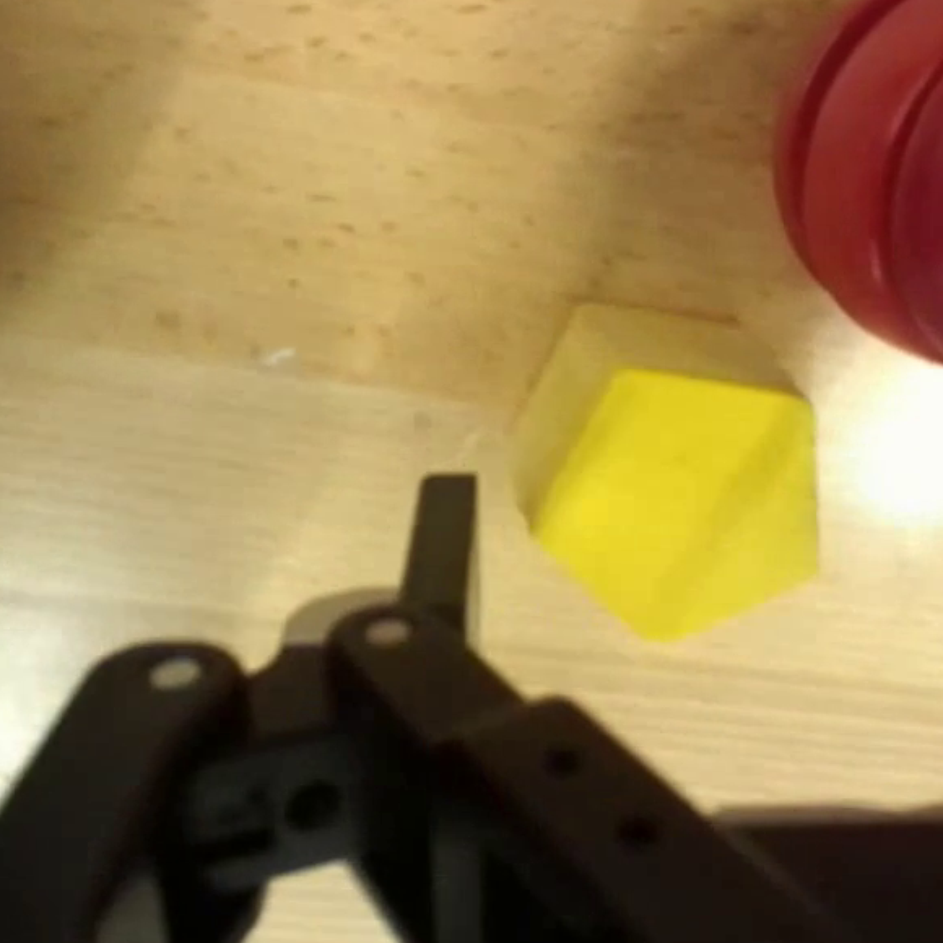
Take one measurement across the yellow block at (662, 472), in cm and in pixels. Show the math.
Physical span ≈ 4.4 cm
Edge pixels: (514, 472), (815, 472)
Span in pixels = 815 - 514 = 301 px
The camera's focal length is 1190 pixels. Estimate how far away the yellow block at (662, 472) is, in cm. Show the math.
Depth = focal length * physical span / span in pixels = 1190 * 4.4 / 301 = 17.4 cm
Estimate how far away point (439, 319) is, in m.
0.19
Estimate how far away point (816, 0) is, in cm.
17.7
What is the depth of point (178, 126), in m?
0.18
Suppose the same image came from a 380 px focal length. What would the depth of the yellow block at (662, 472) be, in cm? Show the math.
Depth = focal length * physical span / span in pixels = 380 * 4.4 / 301 = 5.6 cm
